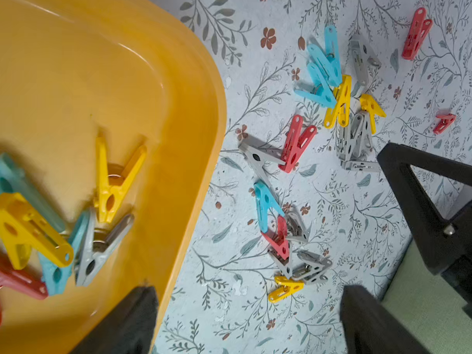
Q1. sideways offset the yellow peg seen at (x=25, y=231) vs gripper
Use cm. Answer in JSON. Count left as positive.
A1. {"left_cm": 12.5}

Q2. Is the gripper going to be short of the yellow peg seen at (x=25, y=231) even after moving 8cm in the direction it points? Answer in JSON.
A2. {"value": false}

